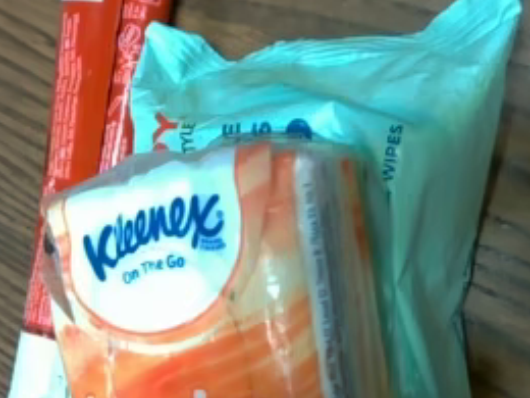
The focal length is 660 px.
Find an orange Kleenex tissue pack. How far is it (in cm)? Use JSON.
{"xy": [213, 243], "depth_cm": 9.6}
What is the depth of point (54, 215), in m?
0.110
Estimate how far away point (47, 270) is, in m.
0.112
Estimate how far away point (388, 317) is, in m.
0.110
